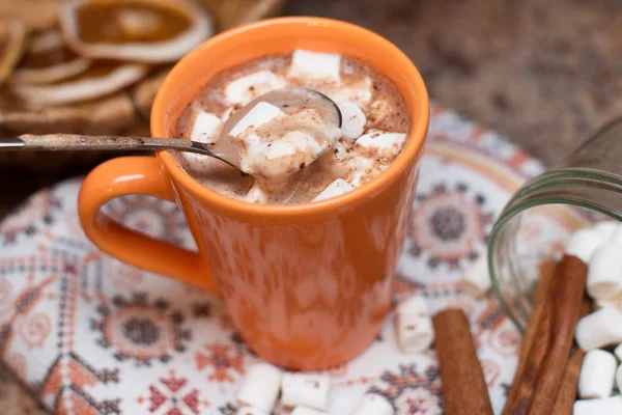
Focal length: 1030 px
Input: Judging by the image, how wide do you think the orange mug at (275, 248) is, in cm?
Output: 10.7
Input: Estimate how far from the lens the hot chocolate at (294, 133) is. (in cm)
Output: 31.0
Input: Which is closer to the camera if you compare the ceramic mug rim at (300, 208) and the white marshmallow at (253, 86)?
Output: ceramic mug rim
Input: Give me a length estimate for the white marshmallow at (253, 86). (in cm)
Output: 2.0
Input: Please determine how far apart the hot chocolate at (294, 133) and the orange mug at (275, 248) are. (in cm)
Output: 3.5
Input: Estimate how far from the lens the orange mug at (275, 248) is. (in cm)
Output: 31.1
